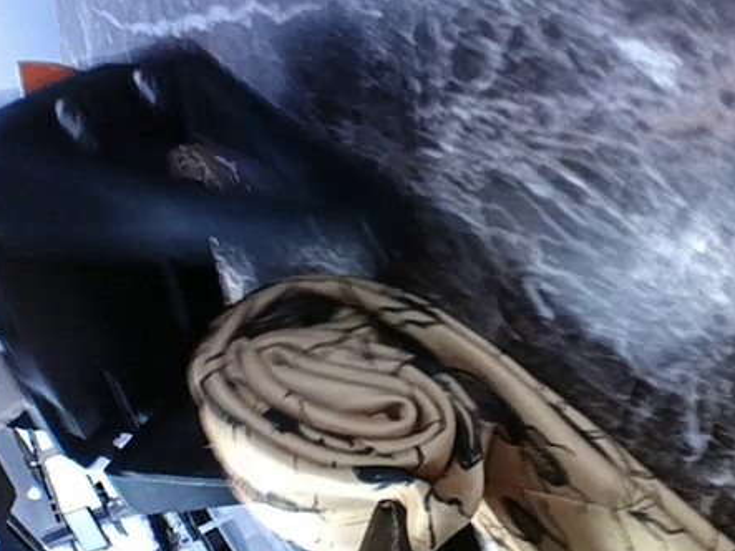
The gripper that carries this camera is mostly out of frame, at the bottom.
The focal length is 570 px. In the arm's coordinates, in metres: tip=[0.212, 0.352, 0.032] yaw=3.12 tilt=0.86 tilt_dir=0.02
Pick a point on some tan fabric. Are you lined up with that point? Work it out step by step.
Tan fabric: pixel (344, 394)
Spot straight below the gripper: (501, 465)
Gap right in the picture ≈ -0.014 m
Gap up in the picture ≈ 0.026 m
Picture right, in the arm's axes = (cos(yaw), sin(yaw)) = (cos(3.12), sin(3.12)) = (-1.000, 0.022)
Picture up, in the arm's axes = (-sin(yaw), cos(yaw)) = (-0.022, -1.000)
Move = gap right × picture right + gap up × picture up = -0.014 × (-1.000, 0.022) + 0.026 × (-0.022, -1.000) = (0.013, -0.026) m
Target = tip + move = (0.212, 0.352) + (0.013, -0.026) = (0.225, 0.326) m
Length of the move = √(0.013² + (-0.026)²) = 0.029 m
Lined up (within 0.02 m)? 0.029 ≥ 0.02, so no
